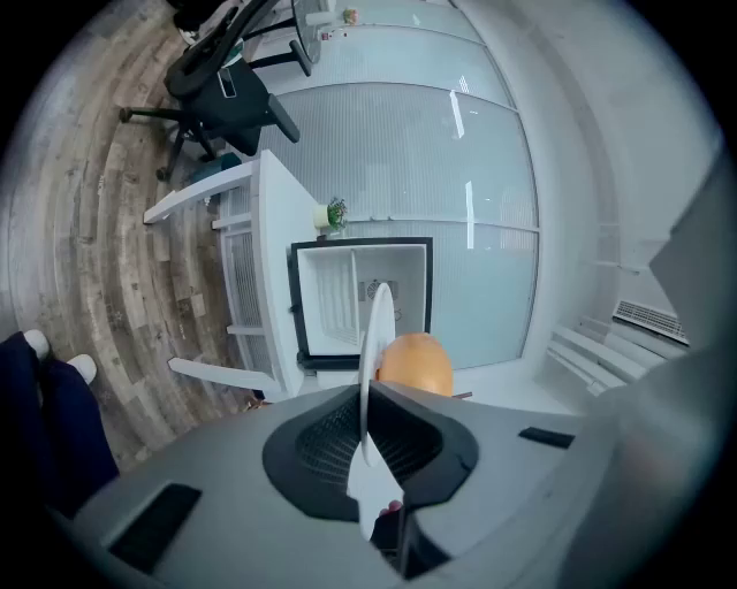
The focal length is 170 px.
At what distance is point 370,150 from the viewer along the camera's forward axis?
34.50 inches

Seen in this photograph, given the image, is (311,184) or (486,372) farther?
(486,372)

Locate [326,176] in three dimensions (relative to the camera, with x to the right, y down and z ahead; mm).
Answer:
(-251, -708, 909)

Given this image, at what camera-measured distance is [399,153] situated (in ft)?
2.892

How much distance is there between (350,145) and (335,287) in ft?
2.931

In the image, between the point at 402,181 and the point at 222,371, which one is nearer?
the point at 222,371

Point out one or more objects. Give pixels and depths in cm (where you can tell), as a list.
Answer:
- roll (415, 362): 12.2 cm
- plate (373, 335)

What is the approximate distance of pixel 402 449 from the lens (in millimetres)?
67

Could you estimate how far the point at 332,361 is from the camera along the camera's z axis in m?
0.569

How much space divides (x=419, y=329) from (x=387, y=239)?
327mm

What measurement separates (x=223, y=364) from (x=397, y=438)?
1.362 m

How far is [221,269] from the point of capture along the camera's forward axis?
3.172ft

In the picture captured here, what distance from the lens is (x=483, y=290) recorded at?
41.67 inches

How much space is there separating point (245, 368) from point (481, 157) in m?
2.315

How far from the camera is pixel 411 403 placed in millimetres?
74

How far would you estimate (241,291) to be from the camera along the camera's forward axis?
39.92 inches

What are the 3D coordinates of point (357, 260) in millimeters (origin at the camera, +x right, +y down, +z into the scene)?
(-46, -143, 722)

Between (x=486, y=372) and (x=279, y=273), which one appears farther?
(x=486, y=372)
